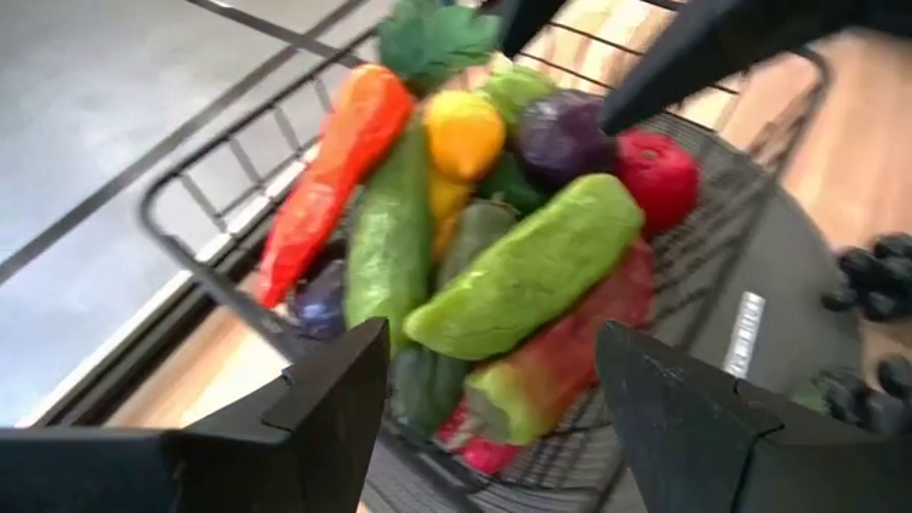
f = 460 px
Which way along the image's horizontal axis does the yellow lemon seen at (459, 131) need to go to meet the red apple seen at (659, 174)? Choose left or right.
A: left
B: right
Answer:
B
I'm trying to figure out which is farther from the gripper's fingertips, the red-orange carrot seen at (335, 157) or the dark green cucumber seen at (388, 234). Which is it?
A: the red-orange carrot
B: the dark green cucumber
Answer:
A
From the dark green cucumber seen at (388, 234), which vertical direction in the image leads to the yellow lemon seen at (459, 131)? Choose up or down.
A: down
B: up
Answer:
B
